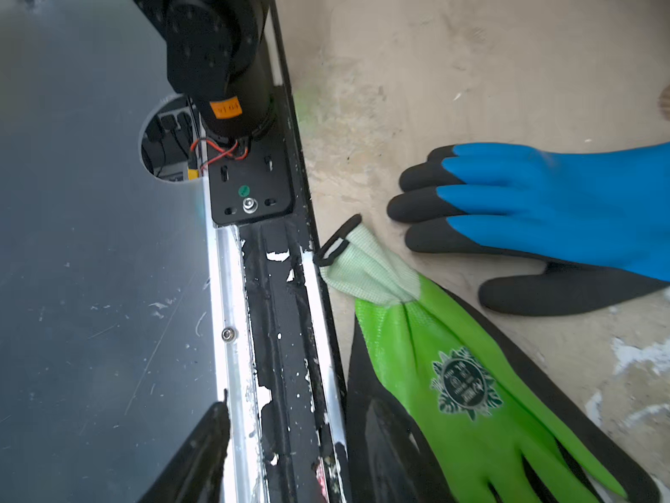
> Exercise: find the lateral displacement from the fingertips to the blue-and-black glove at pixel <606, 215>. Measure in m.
Seen from the wrist camera, the blue-and-black glove at pixel <606, 215> is offset from the fingertips by 0.182 m right.
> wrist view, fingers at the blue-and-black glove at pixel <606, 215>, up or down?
As shown by the wrist cam, the gripper reaches the blue-and-black glove at pixel <606, 215> in aim by moving up.
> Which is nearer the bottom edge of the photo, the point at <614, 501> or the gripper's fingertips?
The point at <614, 501> is nearer the bottom of the photo than the gripper's fingertips.
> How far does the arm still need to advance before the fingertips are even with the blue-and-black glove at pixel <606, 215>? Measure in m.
Depth-wise, along the approach, the blue-and-black glove at pixel <606, 215> lies in front of the fingers by 0.098 m.
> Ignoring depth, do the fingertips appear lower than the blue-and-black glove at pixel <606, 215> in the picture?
Yes.
